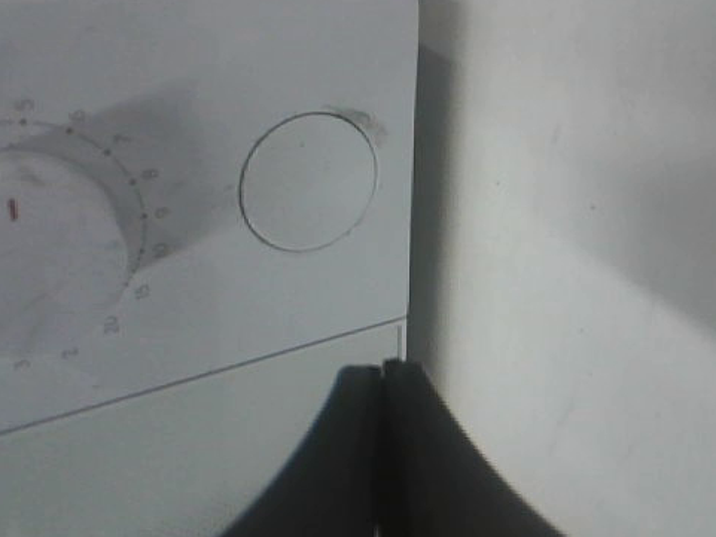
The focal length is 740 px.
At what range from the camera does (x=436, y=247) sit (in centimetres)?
22.5

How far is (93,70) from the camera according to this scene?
152mm

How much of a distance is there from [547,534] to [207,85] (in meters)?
0.12

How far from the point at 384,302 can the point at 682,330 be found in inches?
3.54

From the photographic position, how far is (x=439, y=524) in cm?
7.5

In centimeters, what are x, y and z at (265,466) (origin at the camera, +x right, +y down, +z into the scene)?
(-2.7, 5.7, 22.1)

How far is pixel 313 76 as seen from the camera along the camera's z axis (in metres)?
0.17

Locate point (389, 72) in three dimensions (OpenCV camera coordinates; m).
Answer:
(0.008, -0.049, 0.181)

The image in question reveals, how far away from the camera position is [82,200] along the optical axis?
0.15 m

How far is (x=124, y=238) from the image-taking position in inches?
6.04

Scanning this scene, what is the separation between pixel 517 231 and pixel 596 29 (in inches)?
2.18

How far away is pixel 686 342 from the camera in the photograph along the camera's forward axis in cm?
14.1

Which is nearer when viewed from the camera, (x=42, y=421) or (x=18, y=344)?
(x=18, y=344)

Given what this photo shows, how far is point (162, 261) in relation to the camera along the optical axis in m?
0.18

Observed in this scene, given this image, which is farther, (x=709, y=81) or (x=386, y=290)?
(x=386, y=290)

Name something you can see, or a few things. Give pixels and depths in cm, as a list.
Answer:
- round button [308,180]: 18.4 cm

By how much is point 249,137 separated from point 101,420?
8.0cm

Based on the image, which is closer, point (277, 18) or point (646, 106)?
point (646, 106)
